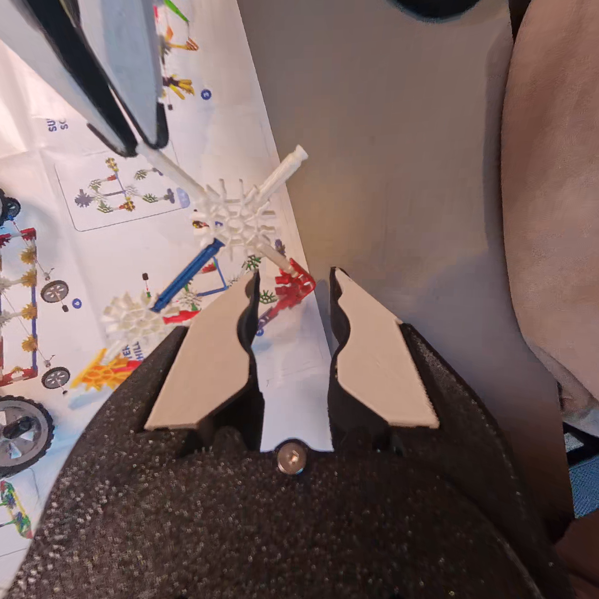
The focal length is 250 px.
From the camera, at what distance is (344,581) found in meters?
0.038

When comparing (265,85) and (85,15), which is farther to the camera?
(265,85)

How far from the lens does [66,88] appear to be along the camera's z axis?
78 millimetres

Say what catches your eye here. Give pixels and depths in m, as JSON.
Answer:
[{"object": "instruction sheet", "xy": [97, 275], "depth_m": 0.166}, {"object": "red connector", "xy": [294, 285], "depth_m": 0.165}, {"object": "grey table", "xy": [389, 162], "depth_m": 0.178}, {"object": "blue rod", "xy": [188, 275], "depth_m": 0.144}]

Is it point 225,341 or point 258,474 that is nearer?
point 258,474

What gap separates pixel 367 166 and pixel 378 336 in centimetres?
14.0

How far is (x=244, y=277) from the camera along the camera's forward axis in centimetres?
12.4

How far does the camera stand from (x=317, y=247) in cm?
17.8

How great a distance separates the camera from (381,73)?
0.174 meters

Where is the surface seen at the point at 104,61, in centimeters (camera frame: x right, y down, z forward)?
(-5.6, -6.9, 7.3)

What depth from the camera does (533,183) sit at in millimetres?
158

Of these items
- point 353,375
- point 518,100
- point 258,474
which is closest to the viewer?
point 258,474

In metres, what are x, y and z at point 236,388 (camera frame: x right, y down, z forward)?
(-0.018, 0.025, 0.071)

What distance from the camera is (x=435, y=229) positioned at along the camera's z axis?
0.604 feet

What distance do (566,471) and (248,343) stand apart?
28.3 cm

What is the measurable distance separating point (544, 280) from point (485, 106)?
130 mm

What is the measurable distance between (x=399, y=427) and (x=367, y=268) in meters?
0.133

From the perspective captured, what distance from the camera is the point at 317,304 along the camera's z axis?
0.180 m
